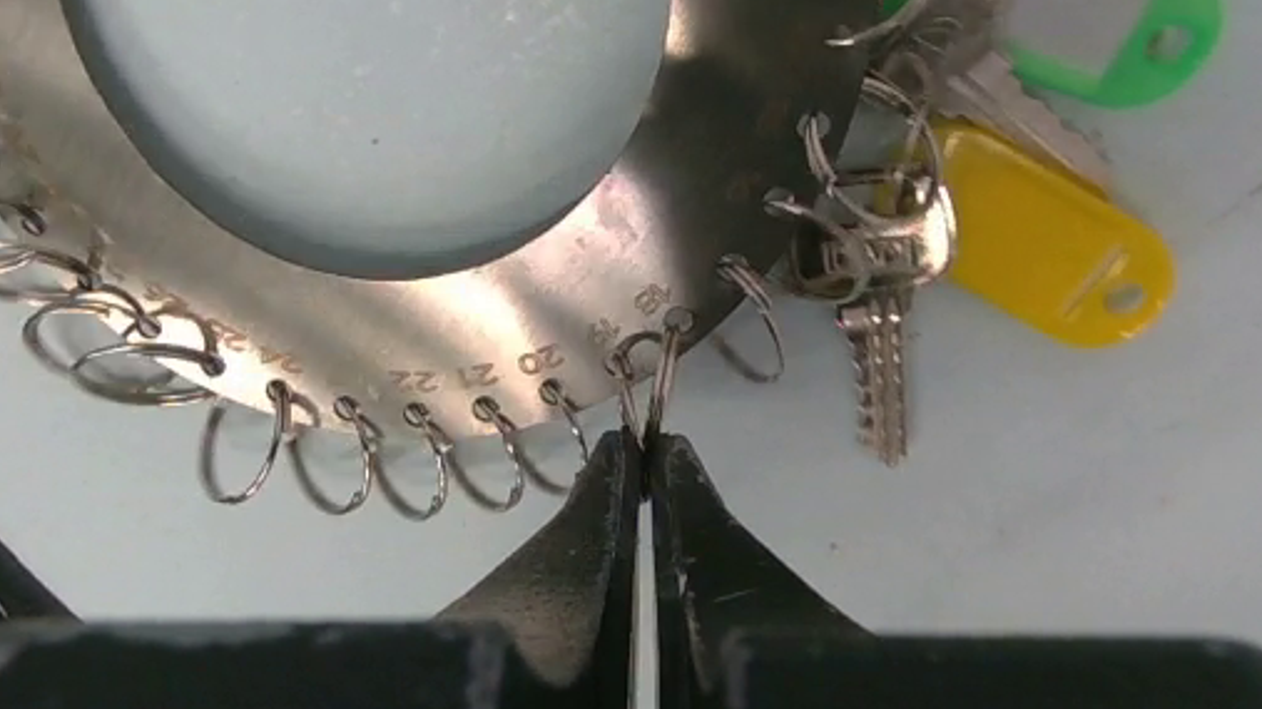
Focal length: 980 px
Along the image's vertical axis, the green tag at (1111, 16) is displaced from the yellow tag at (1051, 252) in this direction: up.
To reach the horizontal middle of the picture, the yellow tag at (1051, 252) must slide left.
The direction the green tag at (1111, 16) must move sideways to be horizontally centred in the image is left.
